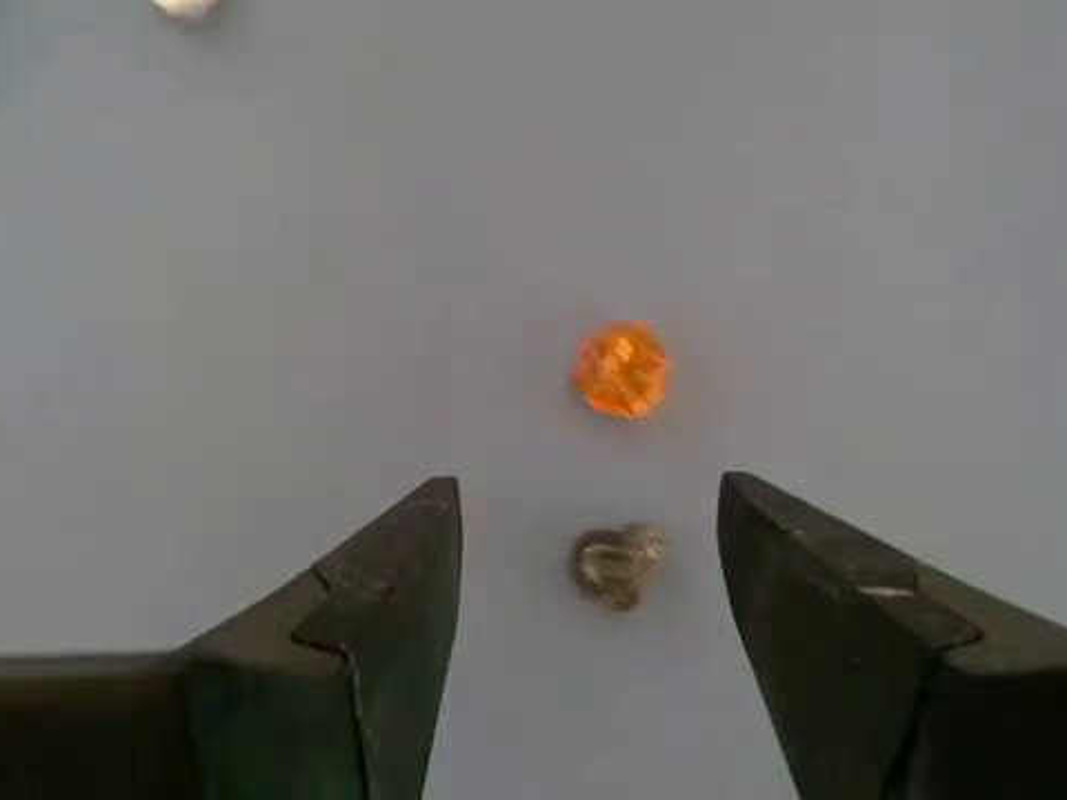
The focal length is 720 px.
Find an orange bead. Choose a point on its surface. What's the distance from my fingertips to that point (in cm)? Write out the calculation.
Where the fingertips would meet: pixel (583, 522), depth ≈ 10.9 cm
Orange bead: pixel (623, 363), depth ≈ 18.2 cm
Ahead = object depth - fingertip depth = 18.2 - 10.9 = 7.3 cm
Right of the fingertips ≈ 1.7 cm
Down from the fingertips ≈ -2.7 cm
Straight-line distance = sqrt(ahead^2 + right^2 + down^2) = sqrt(7.3^2 + 1.7^2 + (-2.7)^2) = 8.0 cm
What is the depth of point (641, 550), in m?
0.179
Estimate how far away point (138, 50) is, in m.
0.209
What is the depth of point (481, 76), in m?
0.203
